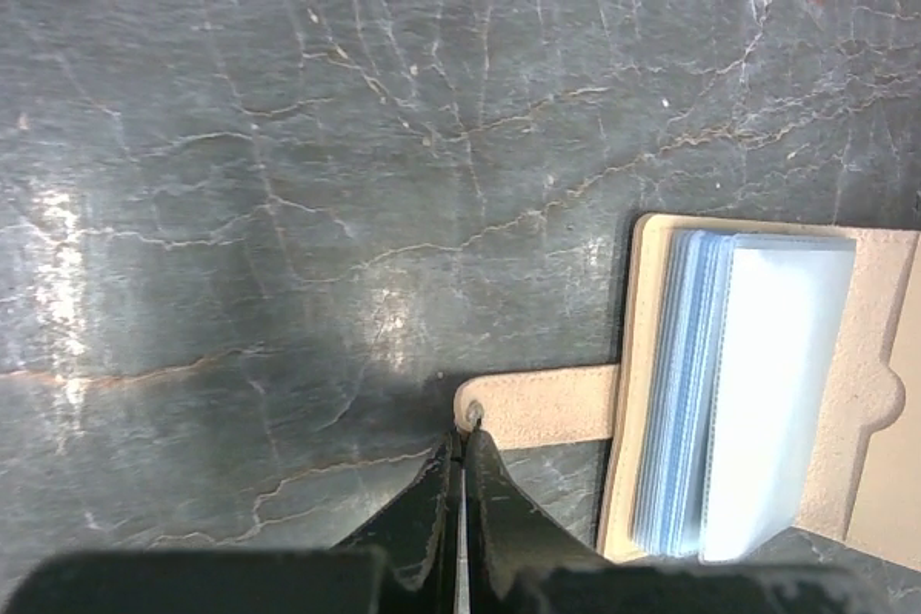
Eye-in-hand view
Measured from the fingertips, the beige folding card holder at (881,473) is 13.8 centimetres away.
